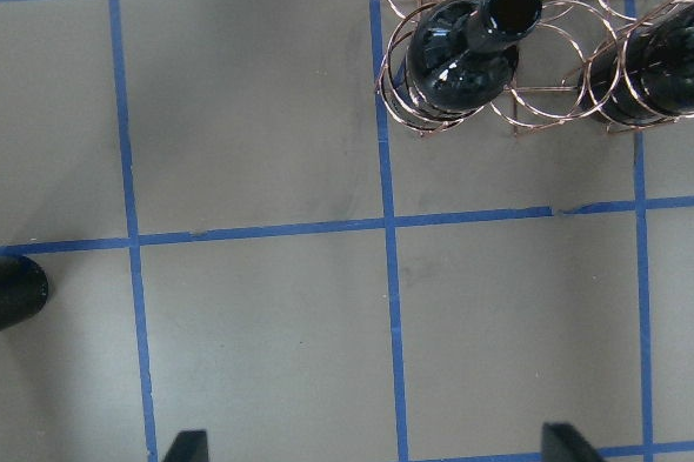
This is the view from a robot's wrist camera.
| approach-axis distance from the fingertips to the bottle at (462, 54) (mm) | 180 |
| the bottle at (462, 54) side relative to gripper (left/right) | right |
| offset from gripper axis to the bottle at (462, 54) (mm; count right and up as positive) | [66, 152] |
